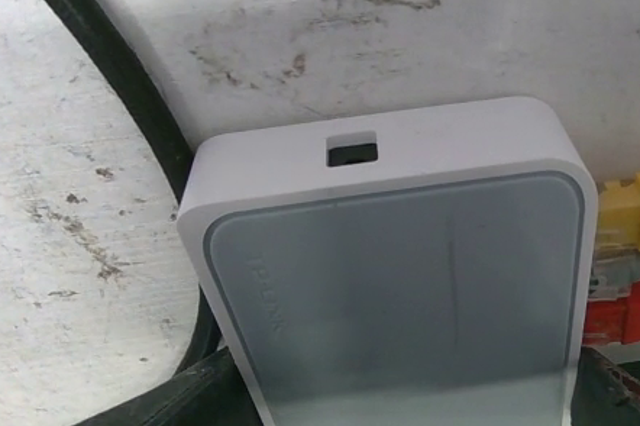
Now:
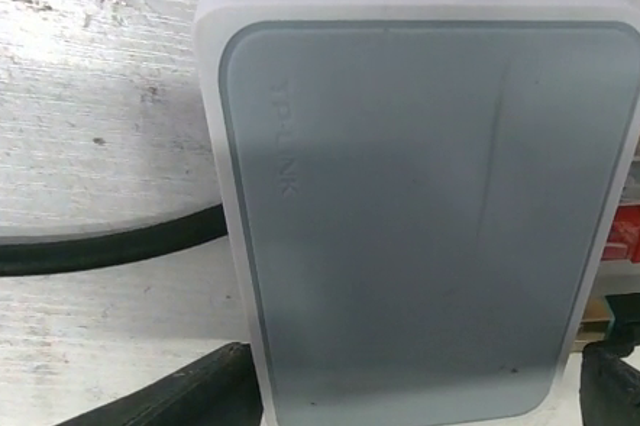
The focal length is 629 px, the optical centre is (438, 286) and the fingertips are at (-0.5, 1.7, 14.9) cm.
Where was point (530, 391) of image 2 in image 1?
out of view
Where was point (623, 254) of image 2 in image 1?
[609, 339]
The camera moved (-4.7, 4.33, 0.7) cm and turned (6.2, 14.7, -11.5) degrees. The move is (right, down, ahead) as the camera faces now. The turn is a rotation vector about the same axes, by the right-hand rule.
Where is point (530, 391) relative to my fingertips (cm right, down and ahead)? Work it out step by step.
Match in image 1: out of view, so can't triangulate
Estimated depth ≈ 14.7 cm
Right of the camera = (x − centre x) × depth / focal length = (530 − 438) × 14.7 / 629 = 2.2 cm
Down from the camera = (y − centre y) × depth / focal length = (391 − 286) × 14.7 / 629 = 2.5 cm
From the fingertips = (right, down, depth) − fingertips = (2.2, 2.5, 14.7) − (-0.5, 1.7, 14.9) = (2.7, 0.8, -0.2) cm
Would closing now pinch that exact spot? maybe
